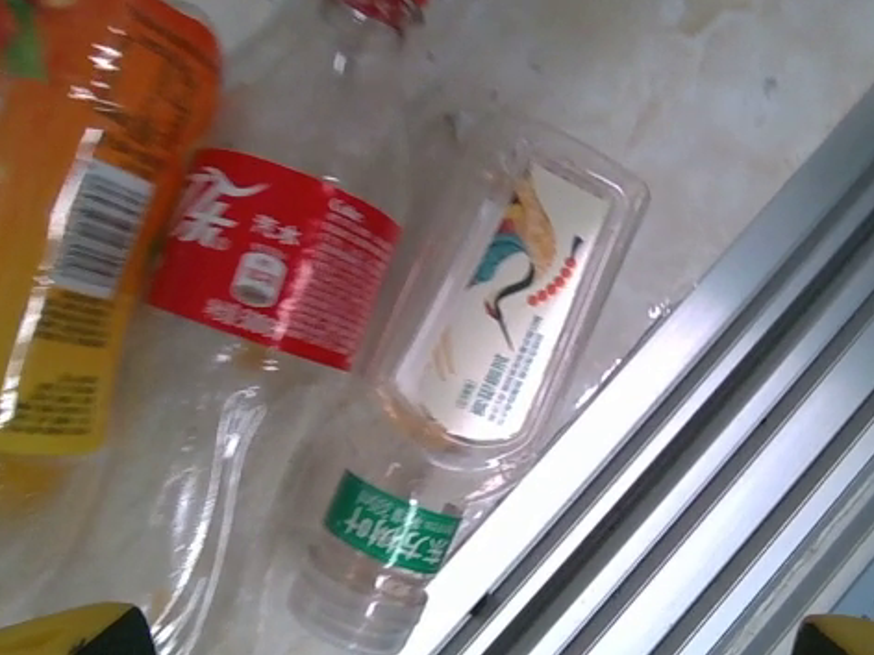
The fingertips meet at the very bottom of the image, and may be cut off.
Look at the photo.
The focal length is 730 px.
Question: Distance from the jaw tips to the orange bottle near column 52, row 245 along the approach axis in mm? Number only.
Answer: 105

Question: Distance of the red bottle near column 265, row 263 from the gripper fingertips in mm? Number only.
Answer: 123

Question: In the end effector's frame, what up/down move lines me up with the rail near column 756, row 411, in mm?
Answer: down: 65

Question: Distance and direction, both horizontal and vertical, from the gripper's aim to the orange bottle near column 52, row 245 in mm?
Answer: left: 103 / up: 24

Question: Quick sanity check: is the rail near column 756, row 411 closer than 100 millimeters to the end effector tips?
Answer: no

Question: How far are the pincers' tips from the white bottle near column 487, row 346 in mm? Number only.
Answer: 116

